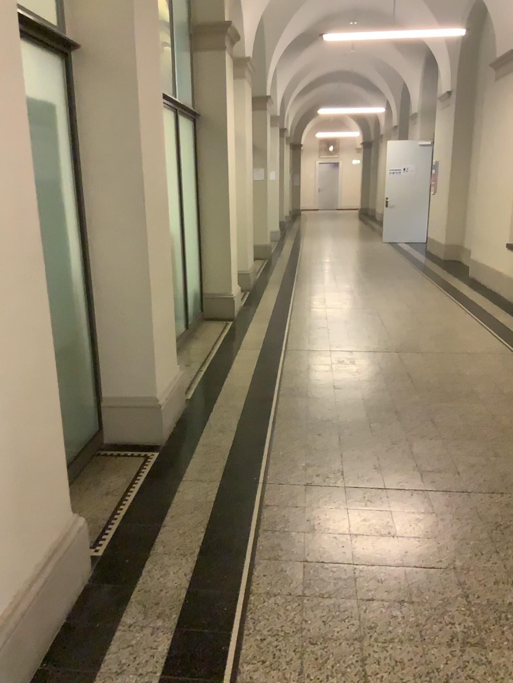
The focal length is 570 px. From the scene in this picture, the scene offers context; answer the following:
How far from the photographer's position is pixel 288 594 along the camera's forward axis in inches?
83.9

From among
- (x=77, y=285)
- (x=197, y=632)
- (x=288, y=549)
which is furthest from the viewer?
(x=77, y=285)

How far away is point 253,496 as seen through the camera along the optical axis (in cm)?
280

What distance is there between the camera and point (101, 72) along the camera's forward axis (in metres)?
2.93

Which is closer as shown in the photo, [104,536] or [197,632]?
[197,632]

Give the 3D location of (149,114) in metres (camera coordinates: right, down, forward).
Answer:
(-0.55, -1.15, 2.98)

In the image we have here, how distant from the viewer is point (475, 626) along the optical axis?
1.98 m

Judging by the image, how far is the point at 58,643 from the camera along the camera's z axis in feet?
6.29

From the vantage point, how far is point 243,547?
2408 millimetres

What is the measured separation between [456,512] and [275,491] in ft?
2.82

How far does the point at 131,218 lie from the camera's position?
3100mm

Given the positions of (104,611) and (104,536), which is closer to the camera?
(104,611)

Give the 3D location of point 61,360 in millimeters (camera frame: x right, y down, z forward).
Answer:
(-951, 129, 2797)

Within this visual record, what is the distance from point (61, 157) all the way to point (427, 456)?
2.50 meters

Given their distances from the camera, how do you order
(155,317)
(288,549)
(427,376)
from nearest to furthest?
(288,549) → (155,317) → (427,376)

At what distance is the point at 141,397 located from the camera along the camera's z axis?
3.36 metres

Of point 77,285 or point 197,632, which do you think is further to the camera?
point 77,285

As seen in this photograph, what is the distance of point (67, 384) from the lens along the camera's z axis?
9.26 ft

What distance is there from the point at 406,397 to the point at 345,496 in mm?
1455

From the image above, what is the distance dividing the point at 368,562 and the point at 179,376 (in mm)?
2502

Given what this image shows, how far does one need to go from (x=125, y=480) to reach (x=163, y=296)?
1.06 meters

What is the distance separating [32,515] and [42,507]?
0.07m

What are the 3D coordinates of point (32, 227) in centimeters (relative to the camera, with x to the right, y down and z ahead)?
(-70, -34, 178)
